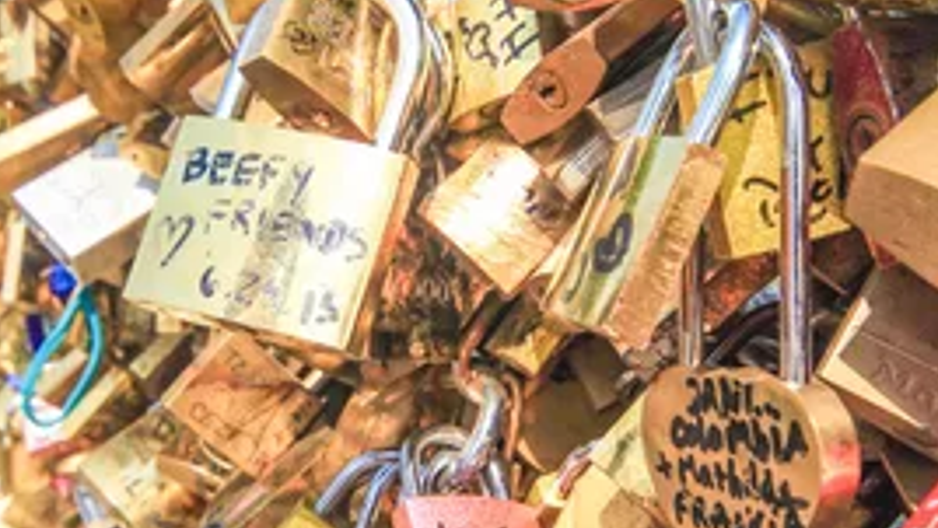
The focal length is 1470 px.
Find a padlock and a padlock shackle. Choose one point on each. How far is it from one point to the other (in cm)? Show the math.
Padlock: at (761, 421), depth ~ 19.4 cm
Padlock shackle: at (792, 208), depth ~ 21.0 cm
Difference in the image plane ~ 3.0 cm
Depth difference = 21.0 - 19.4 = 1.6 cm
Straight-line distance = sqrt(difference in the image plane**2 + depth difference**2) = sqrt(3.0**2 + 1.6**2) = 3.4 cm
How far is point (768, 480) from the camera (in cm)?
19.5
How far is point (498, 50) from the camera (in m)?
0.278
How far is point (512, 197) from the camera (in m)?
0.252
